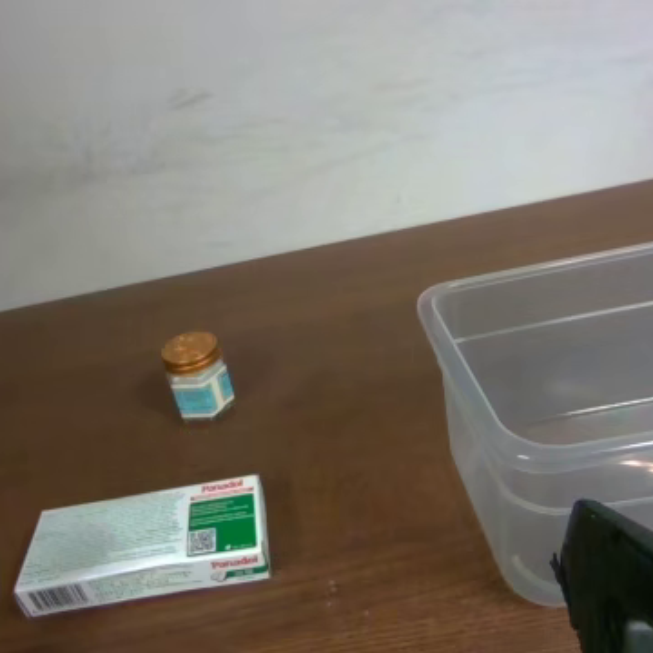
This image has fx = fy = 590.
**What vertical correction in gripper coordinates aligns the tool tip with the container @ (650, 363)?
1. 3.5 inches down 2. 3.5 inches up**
1.

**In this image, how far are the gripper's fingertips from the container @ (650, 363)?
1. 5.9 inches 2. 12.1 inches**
2.

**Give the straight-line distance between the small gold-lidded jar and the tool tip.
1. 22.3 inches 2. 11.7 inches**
2.

